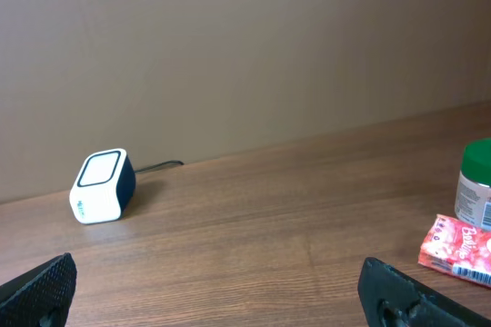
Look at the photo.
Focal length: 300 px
Q: How far away along the pointing direction is the jar from the gripper fingertips, in inches? A rough figure will do.
A: About 7 inches.
Q: lateral offset of the jar from the gripper fingers, in inches? A rough figure will do.
A: It comes to 10 inches right.
